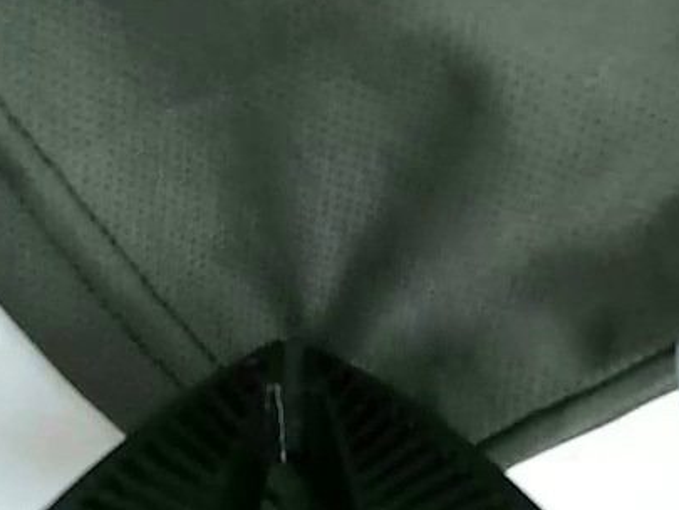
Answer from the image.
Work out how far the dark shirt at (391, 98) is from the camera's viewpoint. Maybe 115 mm.
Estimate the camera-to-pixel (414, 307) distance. Around 123 mm.
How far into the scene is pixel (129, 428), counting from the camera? Around 131 mm.
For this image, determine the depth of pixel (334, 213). Maybe 119 mm.
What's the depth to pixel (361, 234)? Depth: 120 mm.
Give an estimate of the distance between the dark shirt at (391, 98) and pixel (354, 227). Estimated: 21 mm.
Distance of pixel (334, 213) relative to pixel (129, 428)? Close to 52 mm.
